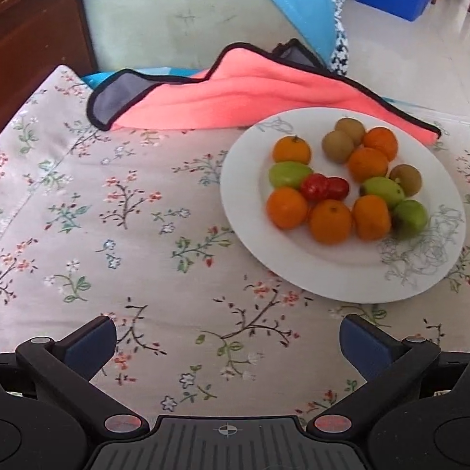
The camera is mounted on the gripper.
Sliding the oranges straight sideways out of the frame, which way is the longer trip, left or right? left
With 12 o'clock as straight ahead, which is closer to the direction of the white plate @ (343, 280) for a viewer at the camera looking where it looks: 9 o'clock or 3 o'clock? 3 o'clock
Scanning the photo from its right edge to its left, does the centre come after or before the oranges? after
